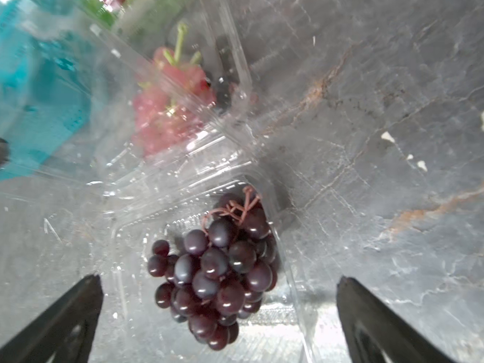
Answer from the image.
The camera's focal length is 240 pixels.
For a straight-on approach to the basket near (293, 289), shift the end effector 5.4 centimeters to the right and 9.0 centimeters down.
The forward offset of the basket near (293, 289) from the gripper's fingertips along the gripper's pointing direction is 6.4 centimeters.
